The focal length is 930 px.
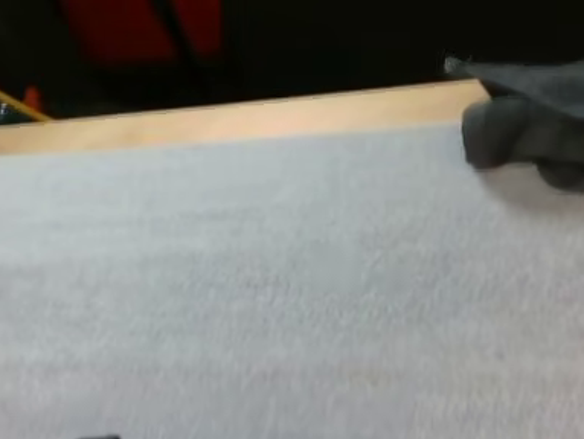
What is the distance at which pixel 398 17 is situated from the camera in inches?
35.86

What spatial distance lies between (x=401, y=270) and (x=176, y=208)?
24.0cm

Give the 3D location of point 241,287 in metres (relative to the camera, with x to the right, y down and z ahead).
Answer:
(-0.038, 0.052, 0.707)

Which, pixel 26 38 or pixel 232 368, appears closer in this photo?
pixel 232 368

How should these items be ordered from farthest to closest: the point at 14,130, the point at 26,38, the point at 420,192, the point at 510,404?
the point at 26,38 → the point at 14,130 → the point at 420,192 → the point at 510,404

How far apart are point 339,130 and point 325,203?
0.096 m

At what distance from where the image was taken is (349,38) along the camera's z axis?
969mm

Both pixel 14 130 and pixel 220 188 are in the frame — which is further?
pixel 14 130

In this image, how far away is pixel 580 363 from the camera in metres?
0.551

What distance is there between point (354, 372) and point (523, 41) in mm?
381

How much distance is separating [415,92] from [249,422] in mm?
348

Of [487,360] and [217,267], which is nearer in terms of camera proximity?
[487,360]

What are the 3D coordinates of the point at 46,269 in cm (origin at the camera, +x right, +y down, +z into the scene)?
(-21.2, 4.3, 81.2)

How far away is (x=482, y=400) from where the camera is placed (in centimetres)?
55.6

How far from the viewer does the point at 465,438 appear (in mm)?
540

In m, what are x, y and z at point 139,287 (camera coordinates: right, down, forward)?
(-0.123, 0.055, 0.750)

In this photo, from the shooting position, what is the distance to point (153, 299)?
733mm

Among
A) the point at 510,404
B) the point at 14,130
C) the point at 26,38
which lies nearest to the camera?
the point at 510,404

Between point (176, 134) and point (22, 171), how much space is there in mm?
170

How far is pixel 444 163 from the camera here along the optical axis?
2.386ft

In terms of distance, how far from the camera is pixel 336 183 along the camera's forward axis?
0.759m

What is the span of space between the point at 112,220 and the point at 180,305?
15.3 cm

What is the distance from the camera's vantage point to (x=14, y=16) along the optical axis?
4.779 feet
